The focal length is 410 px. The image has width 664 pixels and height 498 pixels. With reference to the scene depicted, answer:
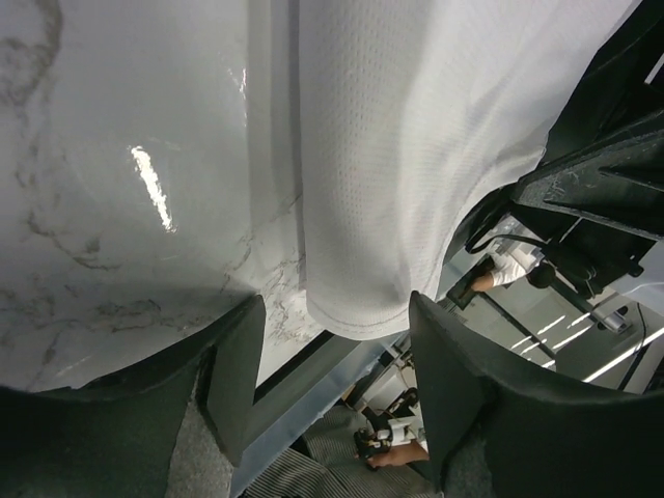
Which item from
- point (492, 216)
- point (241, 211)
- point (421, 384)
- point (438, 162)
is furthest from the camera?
point (492, 216)

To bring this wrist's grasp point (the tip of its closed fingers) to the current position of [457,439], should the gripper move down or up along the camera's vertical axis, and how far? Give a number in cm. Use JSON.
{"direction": "down", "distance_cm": 2.1}

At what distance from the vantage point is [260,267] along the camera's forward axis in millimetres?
135

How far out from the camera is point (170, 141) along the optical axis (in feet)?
0.234

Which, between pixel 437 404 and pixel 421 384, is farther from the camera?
pixel 421 384

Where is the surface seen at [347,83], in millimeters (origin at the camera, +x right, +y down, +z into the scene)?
(2, -35, 85)

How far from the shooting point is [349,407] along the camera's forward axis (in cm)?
103.7

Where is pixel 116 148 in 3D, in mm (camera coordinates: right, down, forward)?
(-35, -16, 64)

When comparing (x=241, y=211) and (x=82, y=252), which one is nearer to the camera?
(x=82, y=252)

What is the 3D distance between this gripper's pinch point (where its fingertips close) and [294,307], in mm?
50

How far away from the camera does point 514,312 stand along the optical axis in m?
3.983

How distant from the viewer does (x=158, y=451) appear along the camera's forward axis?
0.064m

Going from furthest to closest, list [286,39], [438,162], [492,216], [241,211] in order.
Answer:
[492,216], [438,162], [241,211], [286,39]

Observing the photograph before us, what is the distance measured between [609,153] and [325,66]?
15.4cm

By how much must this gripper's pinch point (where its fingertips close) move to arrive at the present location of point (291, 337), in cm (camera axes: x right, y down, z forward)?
(-2.5, 3.1, 8.1)

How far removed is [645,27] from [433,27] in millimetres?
175

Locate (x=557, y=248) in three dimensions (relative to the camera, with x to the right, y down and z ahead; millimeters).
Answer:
(246, -2, 452)

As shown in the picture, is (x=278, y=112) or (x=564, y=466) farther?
(x=278, y=112)

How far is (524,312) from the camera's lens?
396.4 centimetres

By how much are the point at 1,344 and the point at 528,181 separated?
0.192 metres

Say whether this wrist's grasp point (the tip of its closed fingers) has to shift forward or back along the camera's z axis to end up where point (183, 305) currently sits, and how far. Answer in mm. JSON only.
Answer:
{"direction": "back", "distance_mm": 34}

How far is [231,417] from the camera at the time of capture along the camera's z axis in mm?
104

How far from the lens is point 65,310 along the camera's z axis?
8.1cm

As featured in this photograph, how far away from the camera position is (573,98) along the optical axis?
0.217 metres

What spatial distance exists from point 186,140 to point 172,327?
6.6cm

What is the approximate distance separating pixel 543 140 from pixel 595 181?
43mm

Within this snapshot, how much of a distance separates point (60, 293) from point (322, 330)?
8.33 inches
